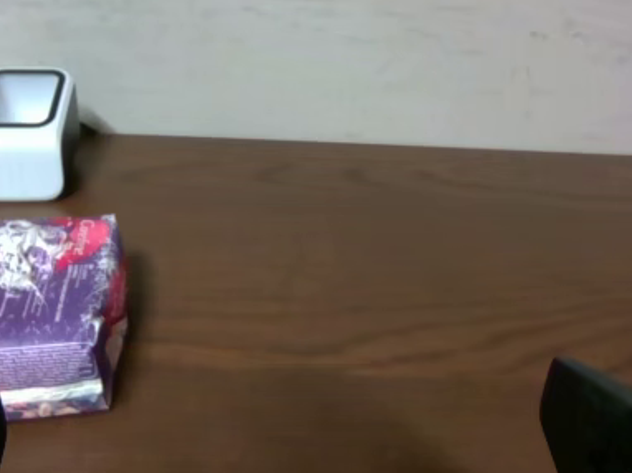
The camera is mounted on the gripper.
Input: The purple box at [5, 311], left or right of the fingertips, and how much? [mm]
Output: To line the gripper up with the purple box at [5, 311], it needs to move 129 mm left.
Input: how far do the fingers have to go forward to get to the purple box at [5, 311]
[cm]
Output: Depth-wise, along the approach, the purple box at [5, 311] lies in front of the fingers by 15.3 cm.
